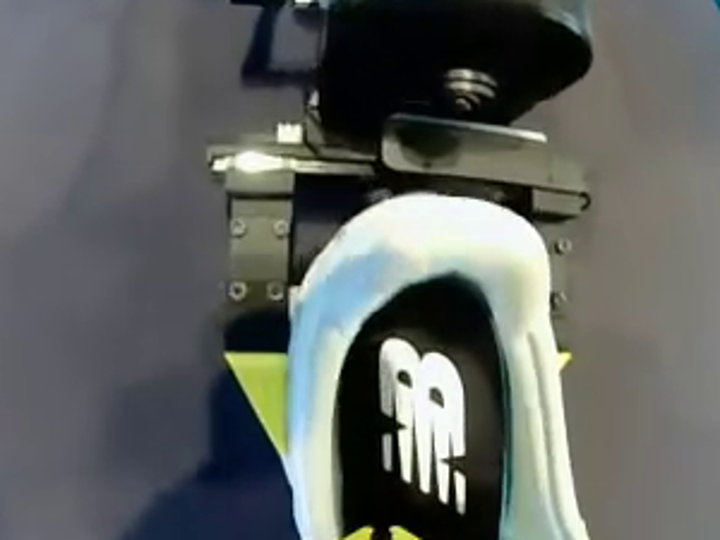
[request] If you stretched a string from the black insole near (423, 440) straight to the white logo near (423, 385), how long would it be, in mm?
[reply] 19 millimetres.
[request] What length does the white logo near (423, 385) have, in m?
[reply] 0.047 metres.
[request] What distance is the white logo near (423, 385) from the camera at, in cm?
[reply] 16.8 centimetres.
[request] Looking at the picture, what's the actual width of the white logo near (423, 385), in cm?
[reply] 2.3 centimetres.
